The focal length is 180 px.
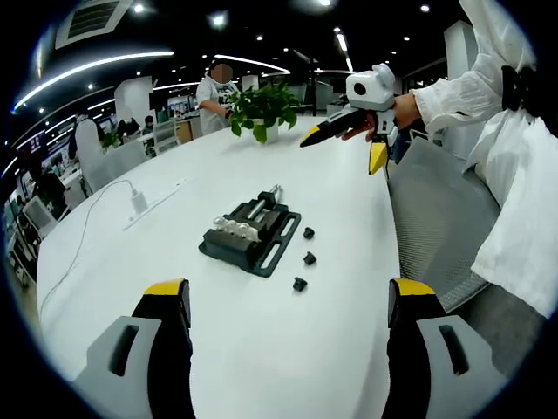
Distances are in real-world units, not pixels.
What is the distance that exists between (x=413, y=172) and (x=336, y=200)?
0.680ft

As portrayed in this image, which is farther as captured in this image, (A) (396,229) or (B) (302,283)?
(A) (396,229)

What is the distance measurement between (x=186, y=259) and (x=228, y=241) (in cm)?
10.0

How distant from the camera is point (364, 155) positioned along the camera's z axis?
687mm

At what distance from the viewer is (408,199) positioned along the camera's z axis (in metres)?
0.343

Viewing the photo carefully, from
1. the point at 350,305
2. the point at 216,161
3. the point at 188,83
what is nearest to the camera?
the point at 350,305

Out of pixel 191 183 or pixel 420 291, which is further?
pixel 191 183

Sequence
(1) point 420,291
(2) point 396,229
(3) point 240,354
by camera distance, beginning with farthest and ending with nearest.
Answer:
(2) point 396,229 > (3) point 240,354 > (1) point 420,291

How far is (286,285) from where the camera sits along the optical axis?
0.760 feet

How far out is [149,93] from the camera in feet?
8.810

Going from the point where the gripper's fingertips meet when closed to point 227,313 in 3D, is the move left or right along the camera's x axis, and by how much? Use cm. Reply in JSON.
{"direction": "left", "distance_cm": 7.7}

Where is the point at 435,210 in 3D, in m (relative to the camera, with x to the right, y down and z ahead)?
(0.270, 0.012, 0.250)

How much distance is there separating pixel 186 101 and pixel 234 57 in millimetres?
2196

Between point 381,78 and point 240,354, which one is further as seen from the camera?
point 381,78

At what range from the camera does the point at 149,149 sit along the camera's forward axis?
8.707 feet

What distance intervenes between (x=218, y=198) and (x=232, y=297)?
0.916 ft

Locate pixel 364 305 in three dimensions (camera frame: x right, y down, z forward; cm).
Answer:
(10.1, 13.0, 19.5)

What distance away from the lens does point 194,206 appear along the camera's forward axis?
412mm

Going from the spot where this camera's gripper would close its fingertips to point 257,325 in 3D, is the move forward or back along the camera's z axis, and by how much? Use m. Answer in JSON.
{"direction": "forward", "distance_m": 0.068}

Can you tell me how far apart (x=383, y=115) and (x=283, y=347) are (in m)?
0.358

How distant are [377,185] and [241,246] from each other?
40.0 centimetres

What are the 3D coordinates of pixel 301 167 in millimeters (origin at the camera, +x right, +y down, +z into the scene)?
(51, -119, 585)

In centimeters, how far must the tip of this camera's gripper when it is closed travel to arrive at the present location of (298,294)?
12.1

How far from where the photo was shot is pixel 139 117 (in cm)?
384.6

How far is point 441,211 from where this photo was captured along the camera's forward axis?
23.4 centimetres

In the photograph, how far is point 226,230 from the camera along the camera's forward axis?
0.863ft

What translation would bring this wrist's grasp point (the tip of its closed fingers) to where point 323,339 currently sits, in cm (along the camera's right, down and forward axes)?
(3.9, 9.4, 4.9)
